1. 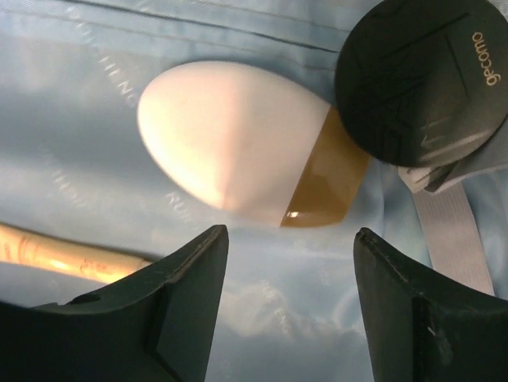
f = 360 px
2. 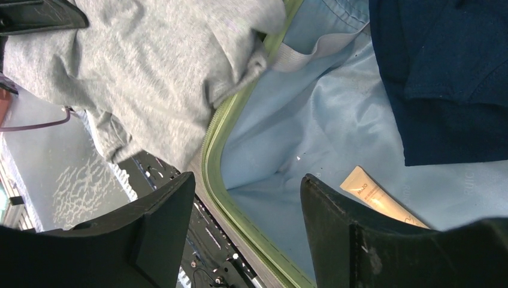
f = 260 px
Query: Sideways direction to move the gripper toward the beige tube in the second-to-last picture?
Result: left
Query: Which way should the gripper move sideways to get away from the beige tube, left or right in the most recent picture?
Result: left
